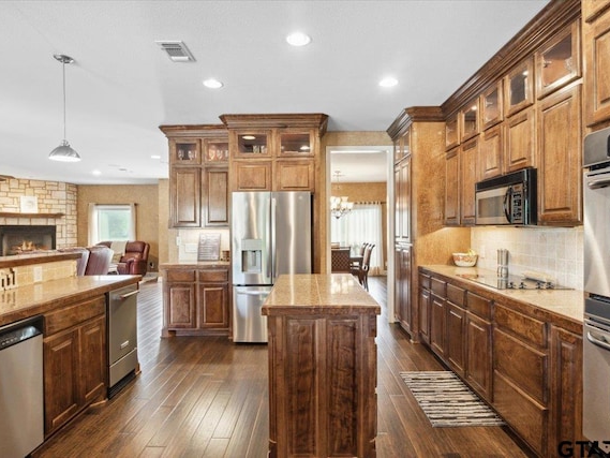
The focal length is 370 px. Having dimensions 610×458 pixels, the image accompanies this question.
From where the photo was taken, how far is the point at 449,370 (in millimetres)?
3381

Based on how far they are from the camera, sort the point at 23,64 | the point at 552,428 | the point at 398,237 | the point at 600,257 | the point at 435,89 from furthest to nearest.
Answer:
the point at 398,237 > the point at 435,89 > the point at 23,64 > the point at 552,428 > the point at 600,257

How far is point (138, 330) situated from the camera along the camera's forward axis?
4866mm

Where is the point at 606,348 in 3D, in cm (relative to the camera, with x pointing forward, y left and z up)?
(144, -118, -47)

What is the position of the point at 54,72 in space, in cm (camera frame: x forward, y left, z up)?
(313, 213, 133)

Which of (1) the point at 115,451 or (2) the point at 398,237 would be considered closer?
(1) the point at 115,451

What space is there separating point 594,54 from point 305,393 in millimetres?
2062

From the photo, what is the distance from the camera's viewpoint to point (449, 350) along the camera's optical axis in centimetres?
323

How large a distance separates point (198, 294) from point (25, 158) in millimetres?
5047

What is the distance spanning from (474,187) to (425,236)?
92cm

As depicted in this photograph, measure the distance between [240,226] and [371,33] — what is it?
2.47 metres

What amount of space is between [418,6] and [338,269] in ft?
18.4

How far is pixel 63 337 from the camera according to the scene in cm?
233

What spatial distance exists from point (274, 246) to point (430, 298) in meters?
1.77

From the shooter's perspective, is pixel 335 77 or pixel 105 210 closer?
pixel 335 77

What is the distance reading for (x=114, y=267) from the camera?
9186 mm

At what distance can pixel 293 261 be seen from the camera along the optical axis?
4235mm

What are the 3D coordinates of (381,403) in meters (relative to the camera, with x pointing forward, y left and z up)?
(2.78, -0.57, -1.32)

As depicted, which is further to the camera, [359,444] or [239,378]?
[239,378]

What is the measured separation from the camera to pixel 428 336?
3.81 m

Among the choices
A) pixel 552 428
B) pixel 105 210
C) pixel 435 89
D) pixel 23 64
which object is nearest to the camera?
pixel 552 428

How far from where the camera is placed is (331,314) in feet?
6.50

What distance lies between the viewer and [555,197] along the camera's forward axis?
2.28 metres
